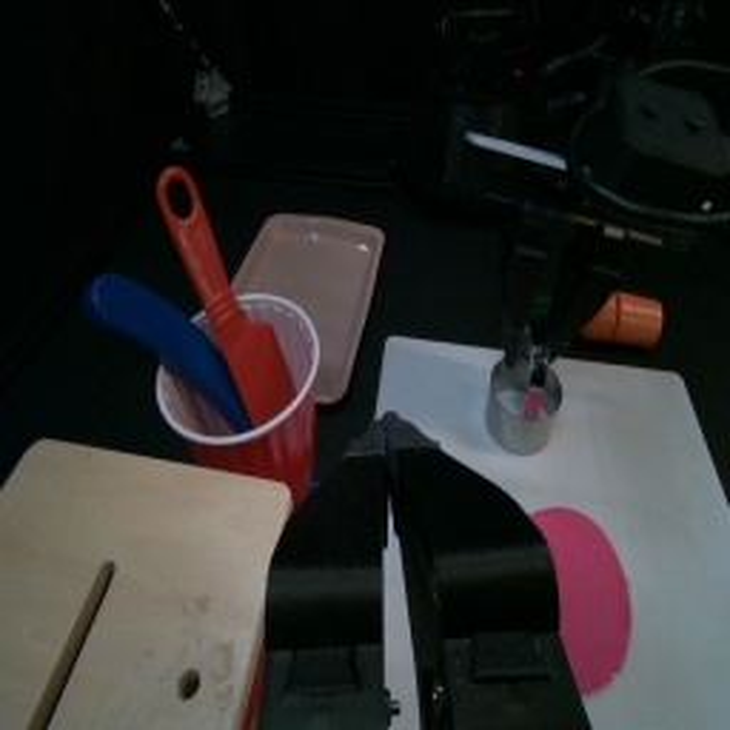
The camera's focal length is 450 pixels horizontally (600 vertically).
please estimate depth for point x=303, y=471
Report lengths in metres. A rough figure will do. 0.29m.
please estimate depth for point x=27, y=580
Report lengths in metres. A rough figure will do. 0.20m.
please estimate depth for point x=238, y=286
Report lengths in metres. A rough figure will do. 0.46m.
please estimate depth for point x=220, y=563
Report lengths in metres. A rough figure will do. 0.20m.
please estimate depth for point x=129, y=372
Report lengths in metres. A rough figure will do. 0.41m.
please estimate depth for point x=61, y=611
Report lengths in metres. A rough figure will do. 0.19m.
